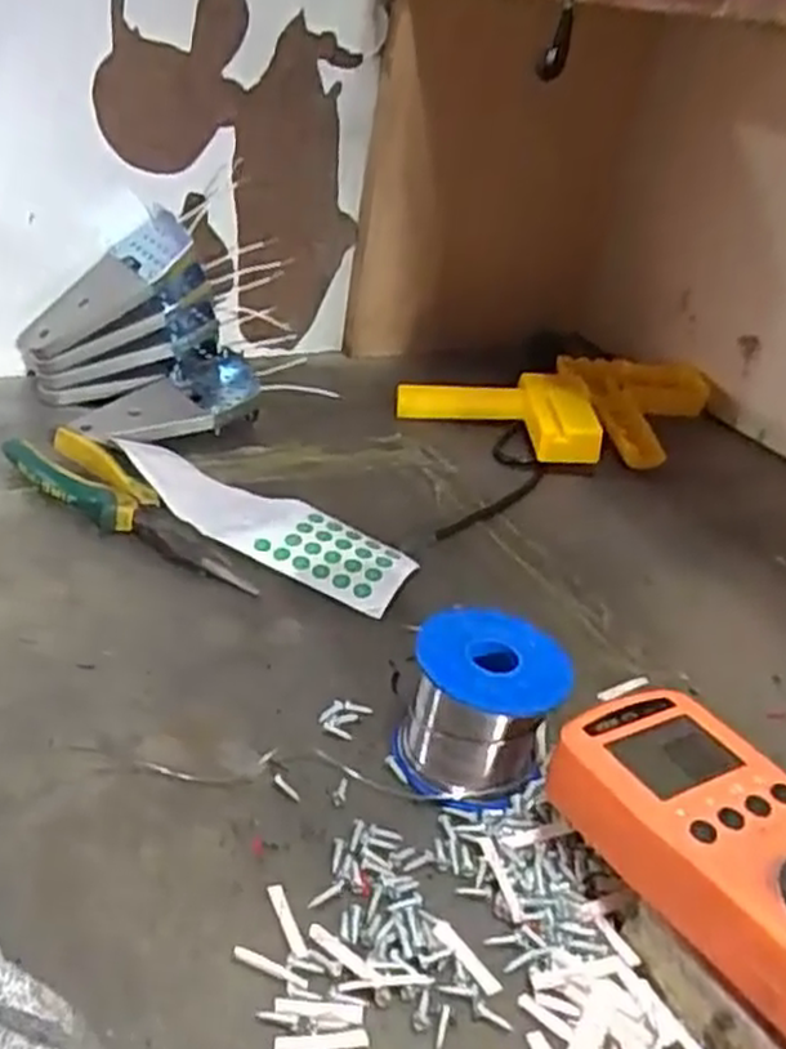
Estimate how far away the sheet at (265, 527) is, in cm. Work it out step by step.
Edges: (113, 440), (404, 585)
Real size: about 19.5 cm
Apparent size = sqrt((404 - 113)^2 + (585 - 440)^2) = 325 px
Focal length: about 900 px
Distance = focal length * real size / apparent size = 900 * 19.5 / 325 = 54.0 cm
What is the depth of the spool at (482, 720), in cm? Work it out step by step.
Edges: (505, 612), (461, 808)
Real size: about 8.6 cm
Apparent size = sqrt((505 - 461)^2 + (808 - 612)^2) = 201 px
Distance = focal length * real size / apparent size = 900 * 8.6 / 201 = 38.5 cm
